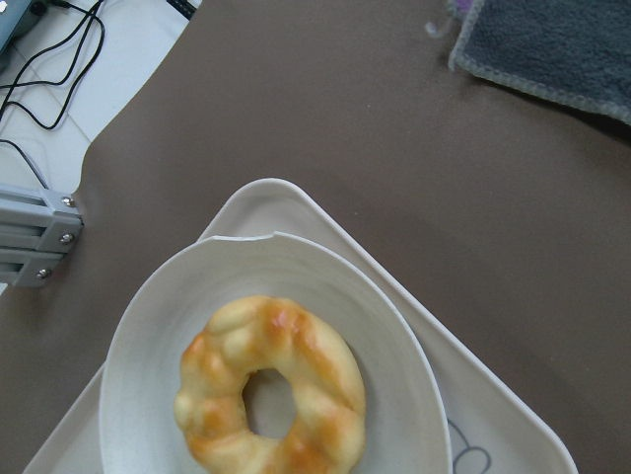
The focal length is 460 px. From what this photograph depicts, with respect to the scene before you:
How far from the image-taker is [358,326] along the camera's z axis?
230 millimetres

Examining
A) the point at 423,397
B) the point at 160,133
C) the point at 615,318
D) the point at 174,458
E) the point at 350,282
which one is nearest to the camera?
the point at 615,318

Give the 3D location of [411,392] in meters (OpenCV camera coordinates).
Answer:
(0.045, 0.074, 0.214)

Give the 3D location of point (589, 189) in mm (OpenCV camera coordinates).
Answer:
(117, -20, 196)

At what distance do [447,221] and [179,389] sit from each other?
6.55 inches

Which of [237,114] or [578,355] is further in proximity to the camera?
[237,114]

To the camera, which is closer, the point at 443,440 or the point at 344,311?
the point at 443,440

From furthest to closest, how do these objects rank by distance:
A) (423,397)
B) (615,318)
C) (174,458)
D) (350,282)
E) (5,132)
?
(5,132)
(174,458)
(350,282)
(423,397)
(615,318)

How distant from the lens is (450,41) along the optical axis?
22.8cm

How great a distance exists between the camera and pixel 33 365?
338 millimetres

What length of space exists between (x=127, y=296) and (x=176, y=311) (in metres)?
0.058

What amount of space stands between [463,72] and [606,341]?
13.7 centimetres

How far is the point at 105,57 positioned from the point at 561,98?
0.477m

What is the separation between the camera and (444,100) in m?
0.227

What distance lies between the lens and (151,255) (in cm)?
29.9

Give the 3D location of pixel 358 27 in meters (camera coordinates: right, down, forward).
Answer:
(0.023, -0.115, 0.252)

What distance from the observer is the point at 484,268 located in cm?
21.1

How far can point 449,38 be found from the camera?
0.748ft

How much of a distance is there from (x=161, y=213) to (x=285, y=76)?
120mm

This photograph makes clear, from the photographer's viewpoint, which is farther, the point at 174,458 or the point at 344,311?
the point at 174,458

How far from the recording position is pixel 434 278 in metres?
0.221

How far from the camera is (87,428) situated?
307 mm

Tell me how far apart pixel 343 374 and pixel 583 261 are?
11.5cm
